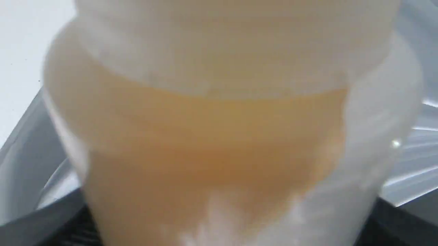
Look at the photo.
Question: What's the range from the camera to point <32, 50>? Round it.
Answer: Its depth is about 33 centimeters.

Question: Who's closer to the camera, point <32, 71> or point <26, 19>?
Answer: Point <26, 19> is nearer the lens.

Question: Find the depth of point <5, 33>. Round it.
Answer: Around 28 centimeters.

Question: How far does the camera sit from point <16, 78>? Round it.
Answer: The camera is 34 centimeters from point <16, 78>.

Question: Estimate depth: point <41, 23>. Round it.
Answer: It's 31 centimeters away.

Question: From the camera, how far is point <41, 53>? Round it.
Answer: Roughly 34 centimeters.

